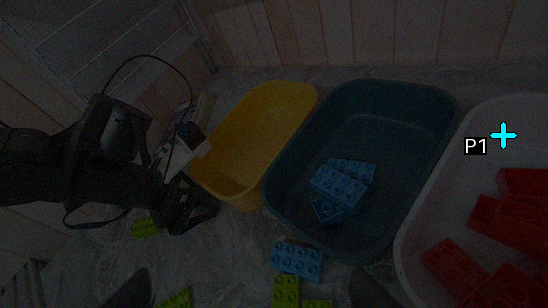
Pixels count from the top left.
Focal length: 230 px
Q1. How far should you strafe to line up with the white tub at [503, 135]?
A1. 298 mm right

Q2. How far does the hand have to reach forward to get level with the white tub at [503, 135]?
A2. 178 mm

